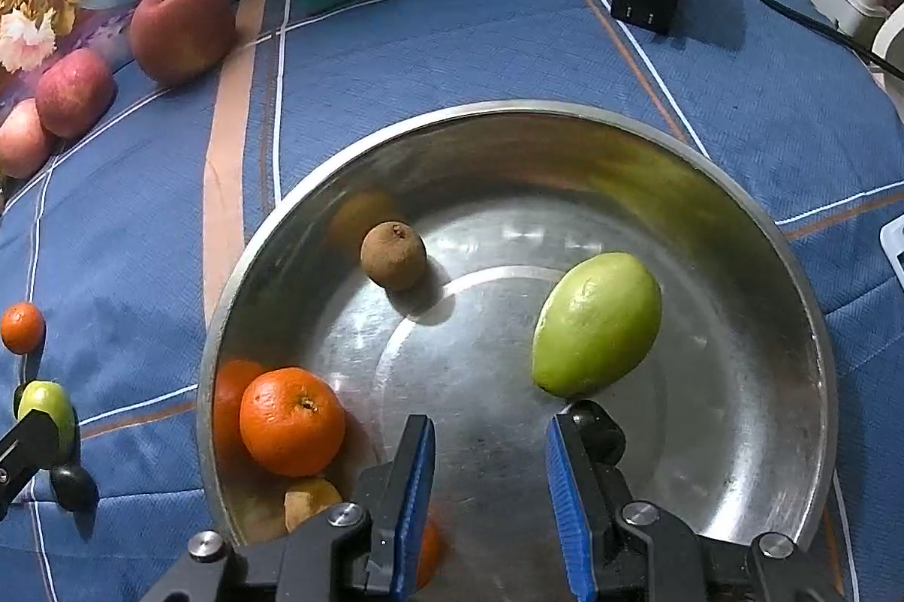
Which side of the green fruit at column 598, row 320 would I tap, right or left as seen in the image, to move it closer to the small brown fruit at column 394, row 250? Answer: Right
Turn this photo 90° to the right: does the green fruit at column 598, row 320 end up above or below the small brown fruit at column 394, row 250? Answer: Below
